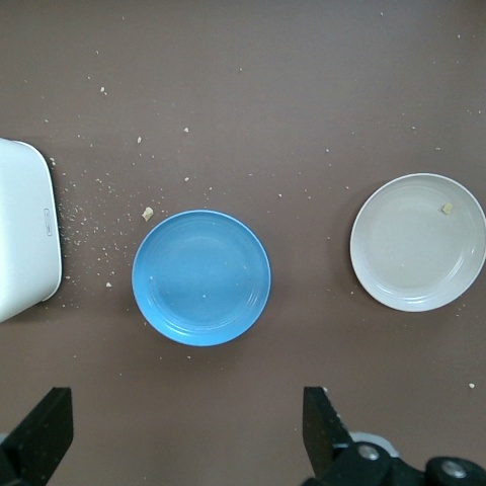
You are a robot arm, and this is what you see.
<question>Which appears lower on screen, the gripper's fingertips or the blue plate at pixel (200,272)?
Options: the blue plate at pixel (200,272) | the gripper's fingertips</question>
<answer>the gripper's fingertips</answer>
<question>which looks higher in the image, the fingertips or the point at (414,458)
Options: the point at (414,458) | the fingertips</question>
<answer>the fingertips</answer>
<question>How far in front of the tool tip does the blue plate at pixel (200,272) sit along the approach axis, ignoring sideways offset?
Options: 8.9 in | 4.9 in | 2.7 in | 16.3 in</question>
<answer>16.3 in</answer>
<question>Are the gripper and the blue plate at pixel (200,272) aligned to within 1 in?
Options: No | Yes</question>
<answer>Yes</answer>
